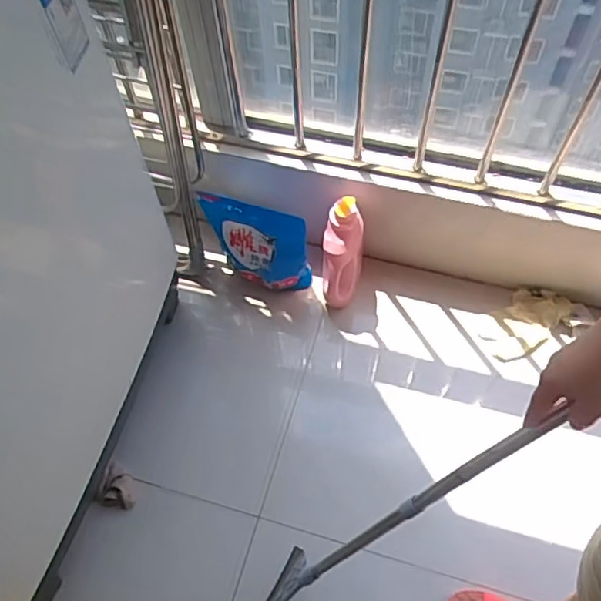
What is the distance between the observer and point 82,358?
4.194ft

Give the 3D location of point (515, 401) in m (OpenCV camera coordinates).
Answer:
(0.450, 0.212, 1.248)

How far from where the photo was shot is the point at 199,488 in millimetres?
1186

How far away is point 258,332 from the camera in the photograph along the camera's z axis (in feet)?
4.48

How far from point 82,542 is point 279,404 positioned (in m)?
0.46

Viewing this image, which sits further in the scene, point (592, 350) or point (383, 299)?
point (383, 299)

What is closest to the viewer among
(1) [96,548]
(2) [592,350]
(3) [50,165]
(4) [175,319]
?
(2) [592,350]

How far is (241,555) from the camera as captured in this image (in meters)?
1.12

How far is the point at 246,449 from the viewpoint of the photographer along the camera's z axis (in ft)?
4.08

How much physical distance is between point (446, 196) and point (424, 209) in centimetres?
6.1

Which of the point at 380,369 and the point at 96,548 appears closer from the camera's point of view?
the point at 96,548

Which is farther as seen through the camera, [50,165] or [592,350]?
[50,165]

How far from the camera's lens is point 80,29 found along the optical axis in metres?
0.76

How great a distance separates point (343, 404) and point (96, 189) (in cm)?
70.6

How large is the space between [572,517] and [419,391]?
1.210 feet

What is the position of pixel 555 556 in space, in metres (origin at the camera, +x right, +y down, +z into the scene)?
(0.476, 0.478, 1.114)

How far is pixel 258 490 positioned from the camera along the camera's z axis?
3.897 feet

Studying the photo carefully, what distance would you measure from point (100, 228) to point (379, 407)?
2.360 ft

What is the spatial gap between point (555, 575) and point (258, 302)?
2.676 ft

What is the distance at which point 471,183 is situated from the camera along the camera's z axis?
3.840ft

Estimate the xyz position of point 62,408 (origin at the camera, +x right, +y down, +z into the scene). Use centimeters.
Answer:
(-49.2, 22.3, 123.3)

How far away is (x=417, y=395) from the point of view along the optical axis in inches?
50.36

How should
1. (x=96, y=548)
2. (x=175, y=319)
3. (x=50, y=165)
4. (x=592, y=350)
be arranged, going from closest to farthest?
1. (x=592, y=350)
2. (x=96, y=548)
3. (x=50, y=165)
4. (x=175, y=319)
